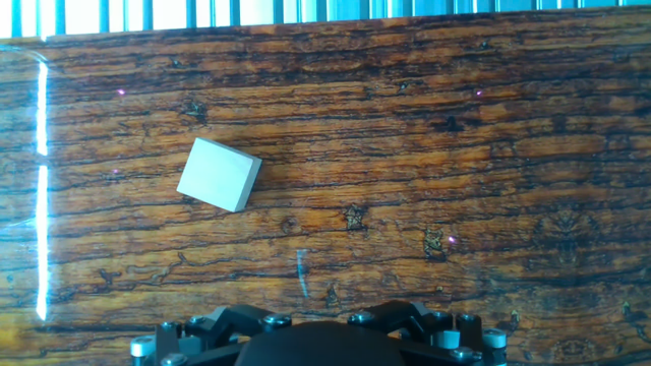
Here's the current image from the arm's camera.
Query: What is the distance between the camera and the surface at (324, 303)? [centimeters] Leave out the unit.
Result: 42.5
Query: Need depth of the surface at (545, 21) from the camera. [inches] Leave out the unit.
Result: 16.9
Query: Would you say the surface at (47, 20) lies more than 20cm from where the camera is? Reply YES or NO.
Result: YES.
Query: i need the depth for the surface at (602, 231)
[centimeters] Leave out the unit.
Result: 43.0
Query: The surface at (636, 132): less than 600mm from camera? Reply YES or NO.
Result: YES.
